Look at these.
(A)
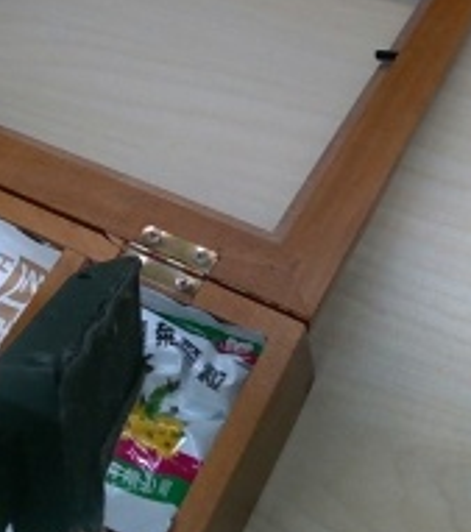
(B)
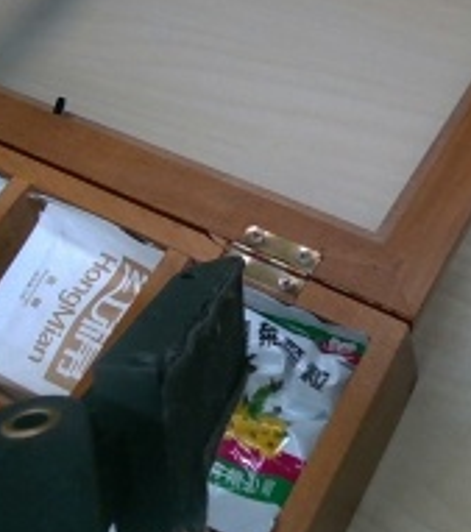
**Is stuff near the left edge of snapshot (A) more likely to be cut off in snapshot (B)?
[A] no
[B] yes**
[A] no

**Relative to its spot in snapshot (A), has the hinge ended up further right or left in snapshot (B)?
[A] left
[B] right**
[B] right

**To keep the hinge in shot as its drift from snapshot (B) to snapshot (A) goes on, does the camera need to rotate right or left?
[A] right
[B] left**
[B] left

